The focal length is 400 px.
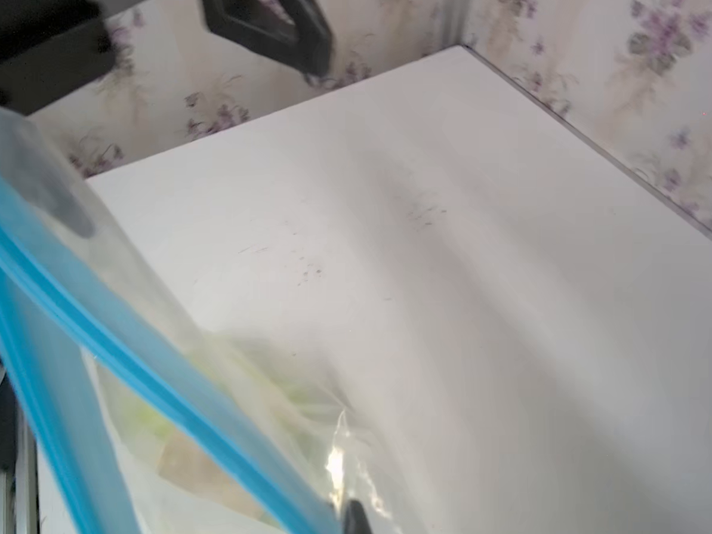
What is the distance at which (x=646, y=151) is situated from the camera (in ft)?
1.819

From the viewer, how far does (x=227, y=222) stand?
1.643ft

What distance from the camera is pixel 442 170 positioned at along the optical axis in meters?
0.548

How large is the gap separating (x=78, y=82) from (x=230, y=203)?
1.269 ft

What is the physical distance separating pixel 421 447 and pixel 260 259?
25.9 centimetres

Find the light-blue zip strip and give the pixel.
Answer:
(127,346)

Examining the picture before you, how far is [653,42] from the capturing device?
0.511 metres

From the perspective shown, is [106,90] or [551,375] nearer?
[551,375]

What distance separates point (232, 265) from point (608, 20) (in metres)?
0.542

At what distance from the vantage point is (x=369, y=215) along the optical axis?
1.650 ft

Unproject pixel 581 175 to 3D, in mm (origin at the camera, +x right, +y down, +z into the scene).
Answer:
(281, -105, 536)

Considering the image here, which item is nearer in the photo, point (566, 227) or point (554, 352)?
point (554, 352)

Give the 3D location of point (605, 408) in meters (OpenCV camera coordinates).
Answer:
(0.216, 0.117, 0.360)

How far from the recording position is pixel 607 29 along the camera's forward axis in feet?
1.797

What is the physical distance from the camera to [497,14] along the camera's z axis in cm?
67.4

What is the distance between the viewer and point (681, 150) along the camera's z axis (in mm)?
522

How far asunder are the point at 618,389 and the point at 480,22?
586 millimetres

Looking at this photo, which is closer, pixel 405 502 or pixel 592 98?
pixel 405 502
